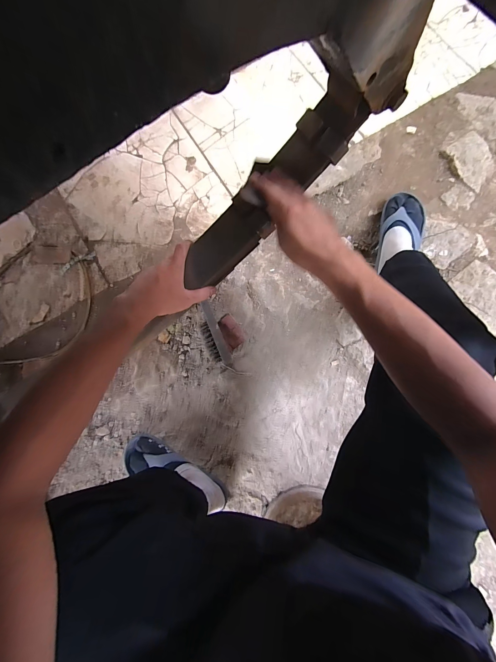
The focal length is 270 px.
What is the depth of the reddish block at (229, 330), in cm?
66.1
